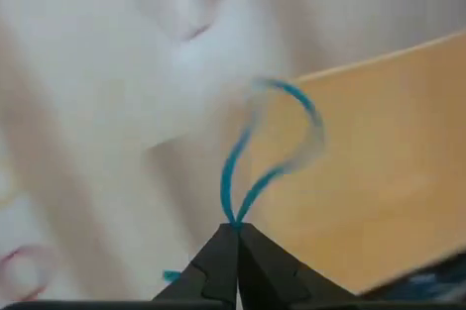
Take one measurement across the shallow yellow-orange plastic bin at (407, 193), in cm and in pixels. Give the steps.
True span ≈ 17.8 cm
Edge pixels: (371, 61), (431, 262)
Span in the image = √((431 - 371)² + (262 - 61)²) = 210 px
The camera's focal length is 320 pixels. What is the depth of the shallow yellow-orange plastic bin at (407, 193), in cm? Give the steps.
Depth = focal length × true span / span in the image = 320 × 17.8 / 210 = 27.1 cm
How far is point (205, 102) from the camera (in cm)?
25.5
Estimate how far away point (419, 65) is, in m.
0.296
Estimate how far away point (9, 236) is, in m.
0.231
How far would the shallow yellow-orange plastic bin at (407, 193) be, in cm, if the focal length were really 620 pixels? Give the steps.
Depth = focal length × true span / span in the image = 620 × 17.8 / 210 = 52.6 cm
